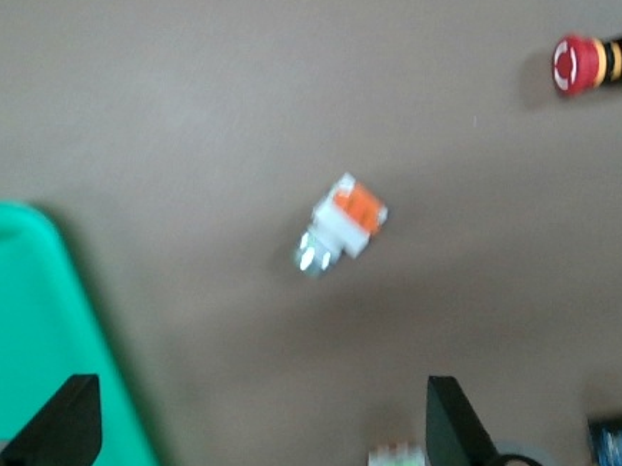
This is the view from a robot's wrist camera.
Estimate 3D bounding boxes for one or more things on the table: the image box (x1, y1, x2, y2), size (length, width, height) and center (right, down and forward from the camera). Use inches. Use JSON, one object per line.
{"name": "red emergency stop button", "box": [553, 36, 601, 96], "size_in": [1.4, 0.7, 1.3], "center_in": [6.8, -4.3, 14.2]}

